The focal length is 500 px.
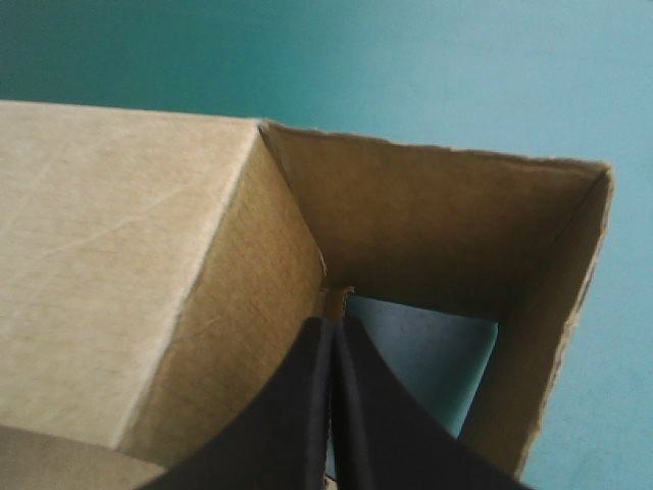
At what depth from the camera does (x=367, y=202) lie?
203 mm

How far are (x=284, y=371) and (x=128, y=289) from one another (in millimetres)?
63

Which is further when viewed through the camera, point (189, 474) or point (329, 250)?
point (329, 250)

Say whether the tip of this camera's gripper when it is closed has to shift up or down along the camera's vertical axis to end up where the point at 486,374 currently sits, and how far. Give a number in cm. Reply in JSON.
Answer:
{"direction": "down", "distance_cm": 5.4}

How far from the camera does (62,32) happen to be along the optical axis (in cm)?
41.7

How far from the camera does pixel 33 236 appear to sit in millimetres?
152

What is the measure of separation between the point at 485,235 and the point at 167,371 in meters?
0.135

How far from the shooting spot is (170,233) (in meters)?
0.145

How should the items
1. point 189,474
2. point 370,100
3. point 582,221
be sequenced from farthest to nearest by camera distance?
point 370,100
point 582,221
point 189,474

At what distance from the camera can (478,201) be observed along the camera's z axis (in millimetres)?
183

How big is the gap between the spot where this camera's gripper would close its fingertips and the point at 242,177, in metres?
0.066

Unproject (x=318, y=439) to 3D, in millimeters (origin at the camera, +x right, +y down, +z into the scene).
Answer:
(-1, 32, 74)

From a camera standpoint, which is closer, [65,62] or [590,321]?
[590,321]

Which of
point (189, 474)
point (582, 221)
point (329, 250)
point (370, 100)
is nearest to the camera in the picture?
point (189, 474)

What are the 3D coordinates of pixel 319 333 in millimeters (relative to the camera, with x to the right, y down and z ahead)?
(-1, 24, 107)

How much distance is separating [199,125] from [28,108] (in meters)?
0.073

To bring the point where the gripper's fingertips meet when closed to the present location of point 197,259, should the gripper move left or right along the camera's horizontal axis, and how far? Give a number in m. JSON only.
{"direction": "left", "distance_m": 0.037}

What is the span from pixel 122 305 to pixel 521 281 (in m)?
0.180

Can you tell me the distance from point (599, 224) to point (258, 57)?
0.300m

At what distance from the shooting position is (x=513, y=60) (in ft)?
1.154

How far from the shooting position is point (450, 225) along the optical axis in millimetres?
204

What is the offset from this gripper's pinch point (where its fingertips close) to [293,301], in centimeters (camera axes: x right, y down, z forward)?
(-1.6, 0.4, 10.2)

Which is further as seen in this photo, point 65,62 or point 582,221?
point 65,62

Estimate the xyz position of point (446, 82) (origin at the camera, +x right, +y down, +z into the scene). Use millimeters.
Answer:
(85, -98, 355)

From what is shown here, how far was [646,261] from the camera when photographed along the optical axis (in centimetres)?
30.5

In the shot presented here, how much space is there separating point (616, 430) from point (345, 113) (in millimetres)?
256

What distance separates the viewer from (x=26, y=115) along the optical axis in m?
0.191
